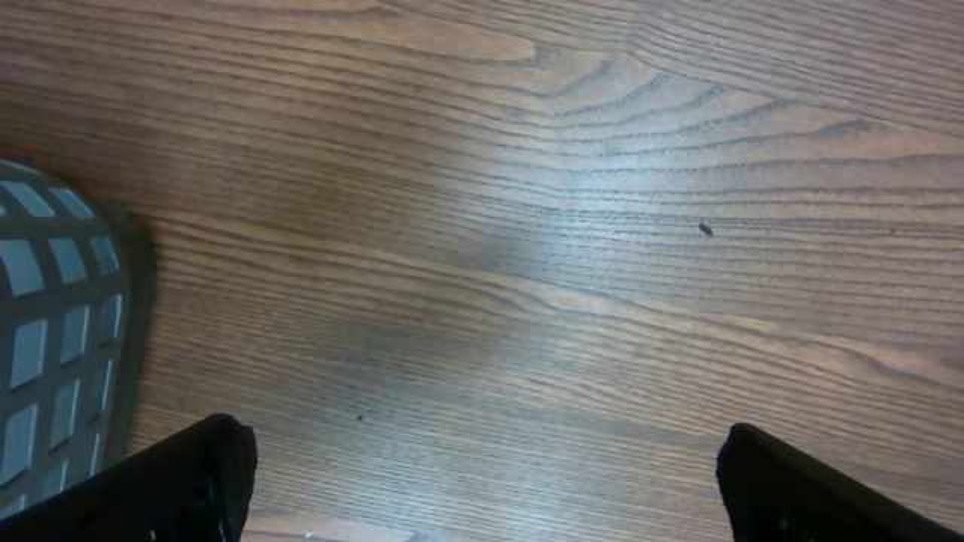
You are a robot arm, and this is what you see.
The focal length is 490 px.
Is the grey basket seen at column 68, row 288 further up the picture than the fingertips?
Yes
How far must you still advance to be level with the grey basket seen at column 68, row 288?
8.9 centimeters
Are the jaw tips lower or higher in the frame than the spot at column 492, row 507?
Higher
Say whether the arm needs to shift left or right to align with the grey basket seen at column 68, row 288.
Left
